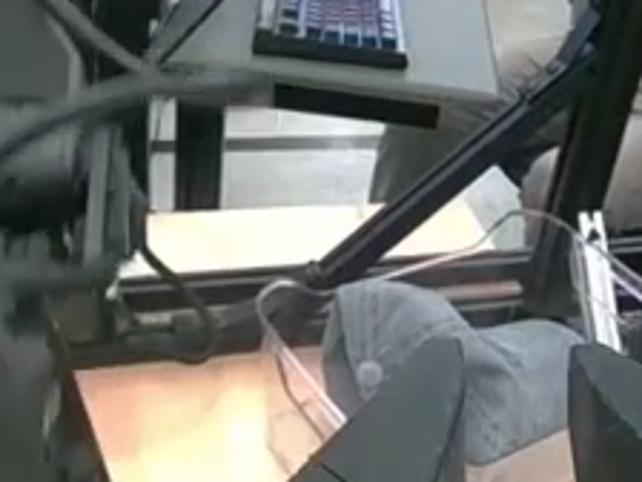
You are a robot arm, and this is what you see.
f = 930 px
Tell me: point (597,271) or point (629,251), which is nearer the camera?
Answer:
point (597,271)
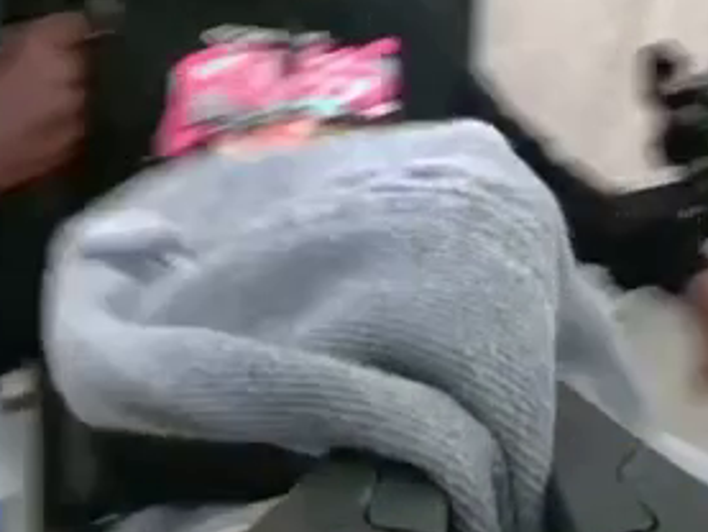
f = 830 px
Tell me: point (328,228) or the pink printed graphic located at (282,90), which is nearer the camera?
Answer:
point (328,228)
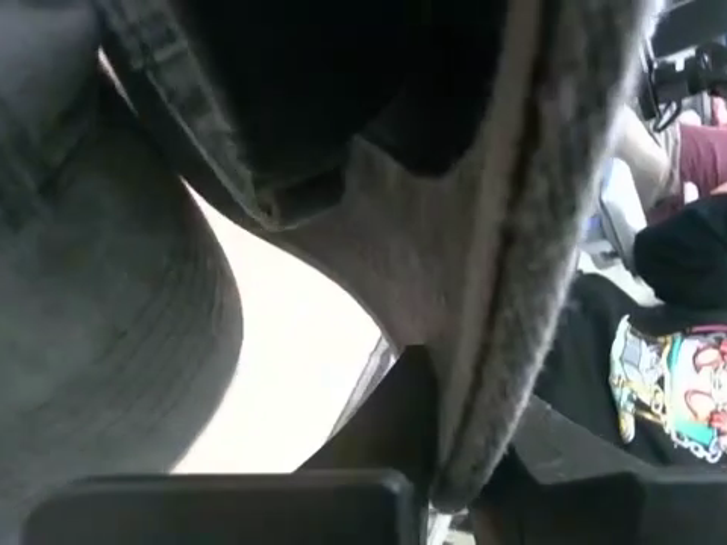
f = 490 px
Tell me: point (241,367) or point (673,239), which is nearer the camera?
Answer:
point (241,367)
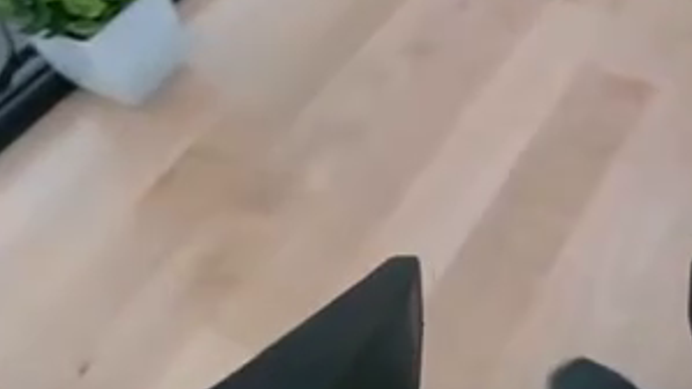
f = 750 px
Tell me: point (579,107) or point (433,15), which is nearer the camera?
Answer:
point (579,107)
